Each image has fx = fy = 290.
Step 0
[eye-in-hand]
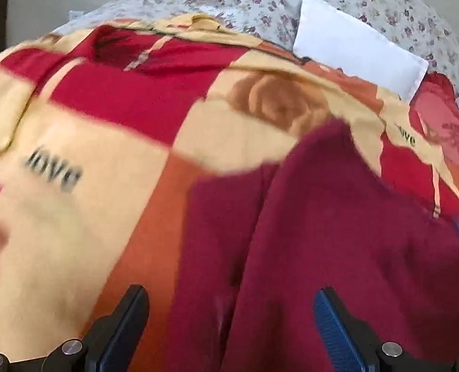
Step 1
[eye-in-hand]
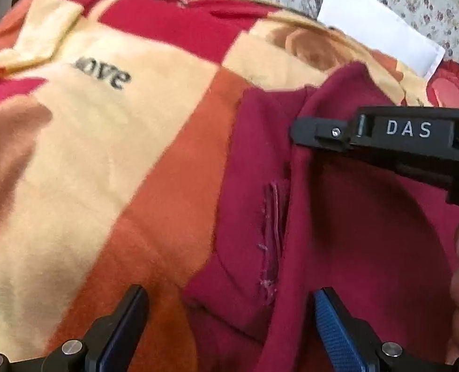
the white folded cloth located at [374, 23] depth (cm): 62.4
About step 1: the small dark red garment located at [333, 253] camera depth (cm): 14.1
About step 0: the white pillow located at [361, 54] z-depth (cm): 65.2
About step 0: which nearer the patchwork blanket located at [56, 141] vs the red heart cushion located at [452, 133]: patchwork blanket
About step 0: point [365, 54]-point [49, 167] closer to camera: point [49, 167]
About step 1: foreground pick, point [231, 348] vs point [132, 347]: point [132, 347]
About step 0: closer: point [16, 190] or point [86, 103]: point [16, 190]
